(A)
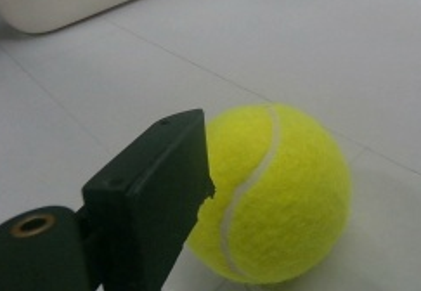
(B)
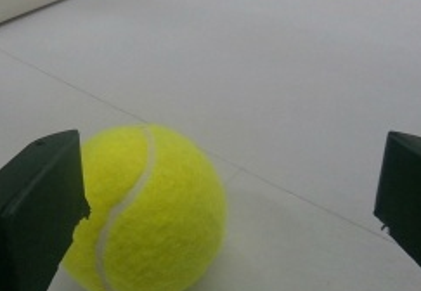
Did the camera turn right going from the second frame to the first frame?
no

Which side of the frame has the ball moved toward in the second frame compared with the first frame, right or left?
left

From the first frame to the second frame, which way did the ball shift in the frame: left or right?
left

